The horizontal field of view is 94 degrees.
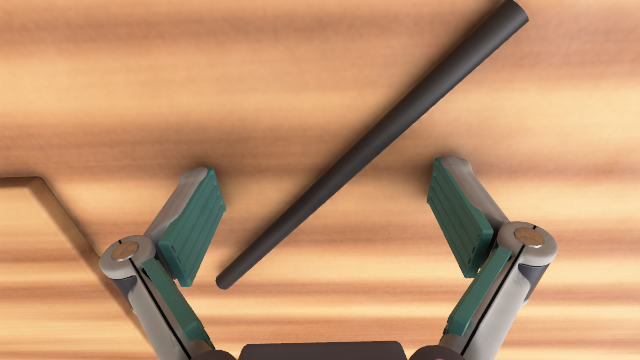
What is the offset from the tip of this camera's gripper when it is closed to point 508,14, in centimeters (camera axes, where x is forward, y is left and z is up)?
(-4.7, -5.5, 5.1)

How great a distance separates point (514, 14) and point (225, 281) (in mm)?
170

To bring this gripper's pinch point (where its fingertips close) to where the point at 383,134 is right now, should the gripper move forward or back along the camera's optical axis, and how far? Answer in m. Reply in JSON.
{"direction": "back", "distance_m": 0.024}

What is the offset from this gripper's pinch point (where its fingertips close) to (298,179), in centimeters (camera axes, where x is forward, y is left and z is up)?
(0.0, 1.1, 0.2)

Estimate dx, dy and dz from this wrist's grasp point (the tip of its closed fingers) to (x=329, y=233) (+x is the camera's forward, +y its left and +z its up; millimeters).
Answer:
(21, -3, -26)

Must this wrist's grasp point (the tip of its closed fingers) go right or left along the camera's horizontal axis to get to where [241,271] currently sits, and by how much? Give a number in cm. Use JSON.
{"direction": "left", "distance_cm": 4.4}

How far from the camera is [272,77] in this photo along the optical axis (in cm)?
11.0

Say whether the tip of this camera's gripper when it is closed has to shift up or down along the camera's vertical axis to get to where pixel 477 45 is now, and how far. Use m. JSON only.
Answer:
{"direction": "up", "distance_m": 0.044}

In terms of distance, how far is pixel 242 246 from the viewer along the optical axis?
0.536 feet

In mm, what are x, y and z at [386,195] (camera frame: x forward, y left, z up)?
(142, -31, -7)

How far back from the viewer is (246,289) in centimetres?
18.6

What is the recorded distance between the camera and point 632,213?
0.485 feet

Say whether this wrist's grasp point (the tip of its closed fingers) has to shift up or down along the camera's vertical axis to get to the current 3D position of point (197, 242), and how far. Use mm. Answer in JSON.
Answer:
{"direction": "down", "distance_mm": 22}

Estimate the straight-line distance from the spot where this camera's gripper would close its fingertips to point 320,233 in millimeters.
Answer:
34

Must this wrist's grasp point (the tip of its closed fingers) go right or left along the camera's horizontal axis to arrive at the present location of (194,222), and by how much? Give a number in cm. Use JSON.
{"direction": "left", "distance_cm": 4.9}

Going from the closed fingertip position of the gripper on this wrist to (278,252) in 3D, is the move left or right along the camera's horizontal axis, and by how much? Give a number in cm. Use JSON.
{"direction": "left", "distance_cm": 2.5}

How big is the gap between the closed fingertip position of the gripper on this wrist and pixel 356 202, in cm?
2.0

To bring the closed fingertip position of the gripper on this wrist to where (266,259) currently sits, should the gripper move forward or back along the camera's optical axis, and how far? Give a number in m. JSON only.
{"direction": "forward", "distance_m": 0.033}
